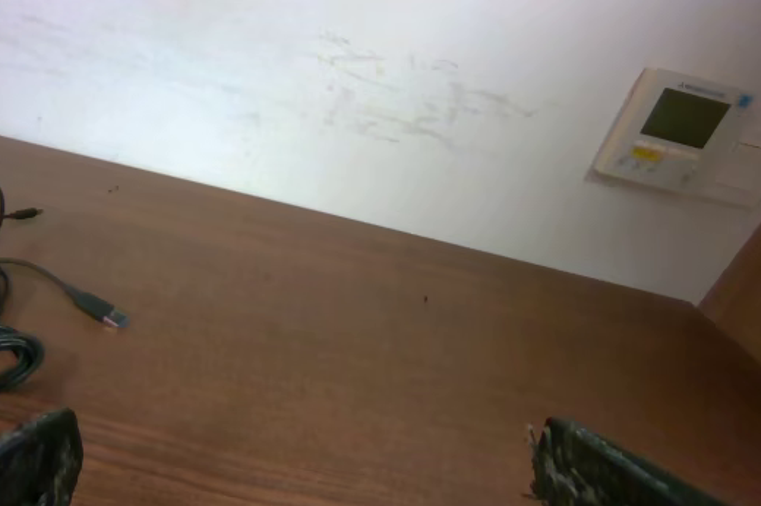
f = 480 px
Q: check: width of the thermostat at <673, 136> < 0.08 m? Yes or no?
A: No.
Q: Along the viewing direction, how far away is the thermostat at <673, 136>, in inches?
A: 21.6 in or so.
